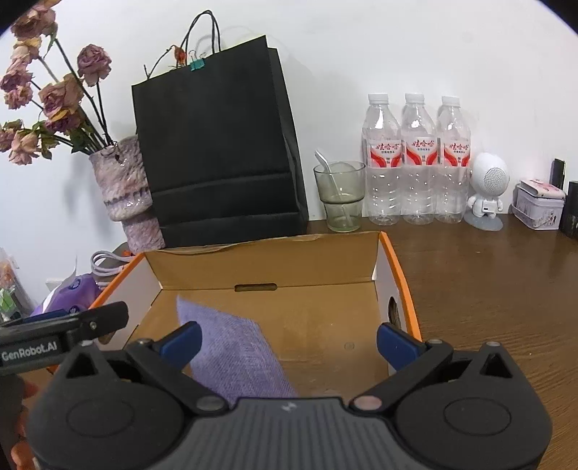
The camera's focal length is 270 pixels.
Find the depth of the spot at column 191, row 257. 0.348 meters.
Depth estimate for the spot at column 291, row 286, please. 0.350 meters.
Order the spot at column 375, row 65 and the spot at column 89, row 418 by distance to the camera: which is closest? The spot at column 89, row 418.
What's the as-the-crow-flies distance from the spot at column 375, row 65 to the spot at column 467, row 213? 0.318 meters.
I'd like the distance from the camera to the spot at column 379, row 234. 0.291 meters.
How far does the spot at column 467, row 213 lie from the point of view of this shot? 0.430 meters.
Along the viewing direction, how far away is the spot at column 149, row 112? 0.349 meters.
